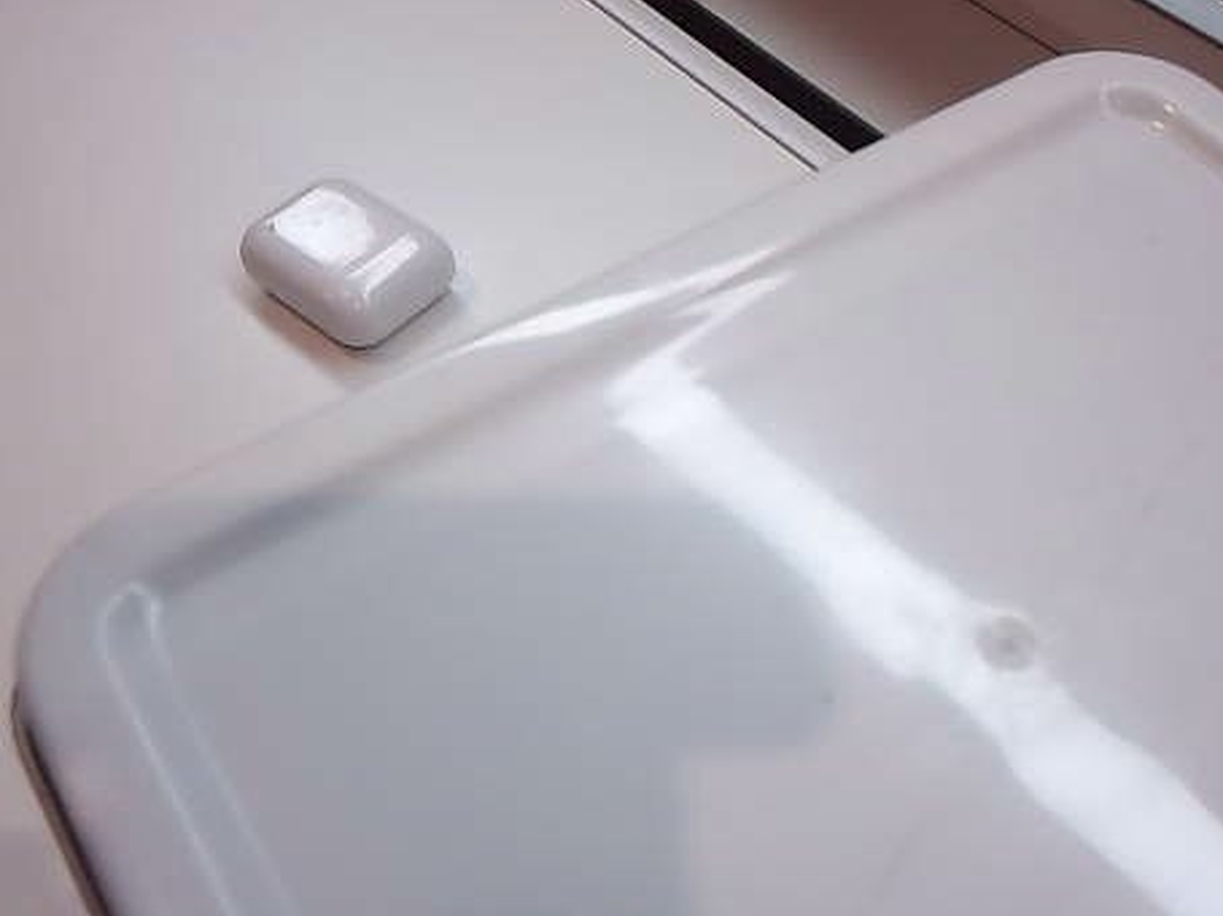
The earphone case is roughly 5.2 centimetres across.
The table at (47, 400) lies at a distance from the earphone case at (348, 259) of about 9.2 centimetres.
